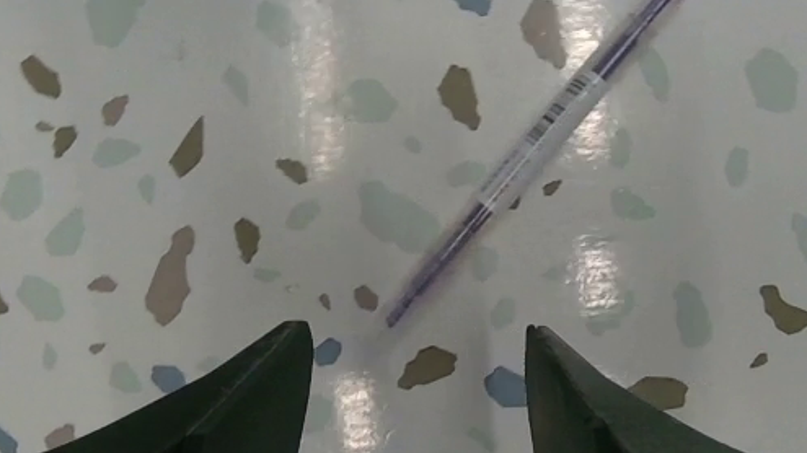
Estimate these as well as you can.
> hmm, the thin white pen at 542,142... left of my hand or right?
right
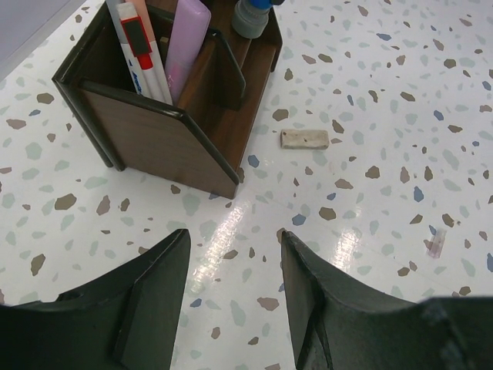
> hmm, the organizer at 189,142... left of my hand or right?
left
